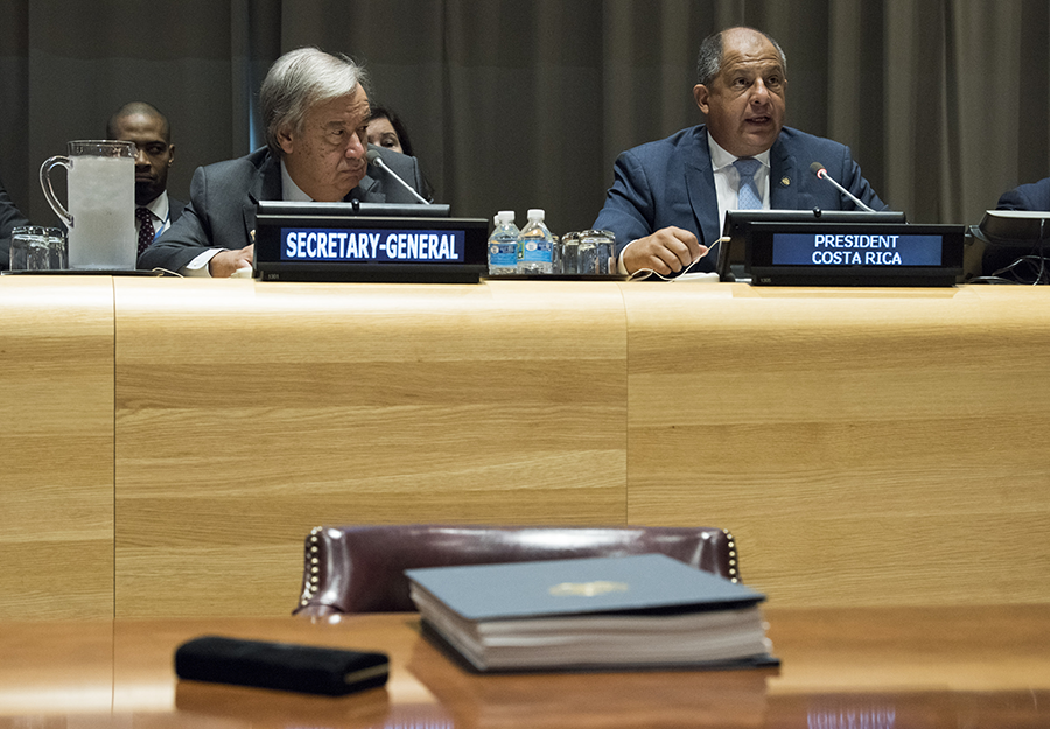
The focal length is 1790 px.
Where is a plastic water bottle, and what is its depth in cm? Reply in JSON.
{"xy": [536, 246], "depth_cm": 323.3}
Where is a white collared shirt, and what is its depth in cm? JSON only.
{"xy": [733, 179], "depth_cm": 423.0}
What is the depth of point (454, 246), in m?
2.928
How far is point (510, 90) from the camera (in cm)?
562.4
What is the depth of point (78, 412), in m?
2.746
